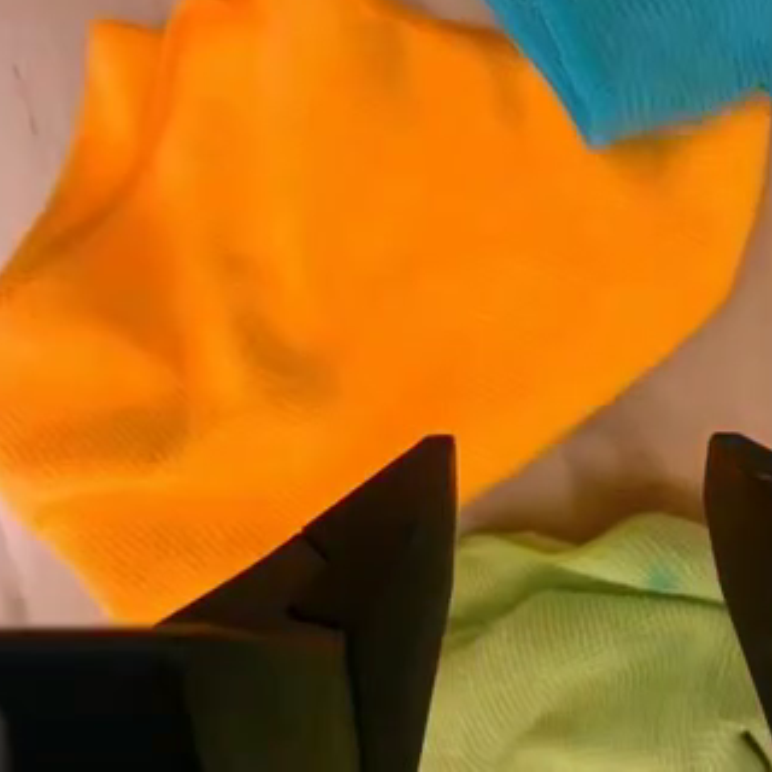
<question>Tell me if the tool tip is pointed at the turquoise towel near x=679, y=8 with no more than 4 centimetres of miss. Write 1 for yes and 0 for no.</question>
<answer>0</answer>
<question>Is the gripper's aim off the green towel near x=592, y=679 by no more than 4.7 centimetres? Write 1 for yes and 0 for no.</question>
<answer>0</answer>
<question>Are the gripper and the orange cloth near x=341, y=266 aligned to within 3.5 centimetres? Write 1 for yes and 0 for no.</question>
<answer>0</answer>
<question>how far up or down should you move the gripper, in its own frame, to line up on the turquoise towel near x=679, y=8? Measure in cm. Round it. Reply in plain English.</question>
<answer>The gripper should go 7 centimetres up.</answer>
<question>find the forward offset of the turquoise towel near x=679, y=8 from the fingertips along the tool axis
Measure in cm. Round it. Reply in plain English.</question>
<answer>8 centimetres along the approach axis.</answer>
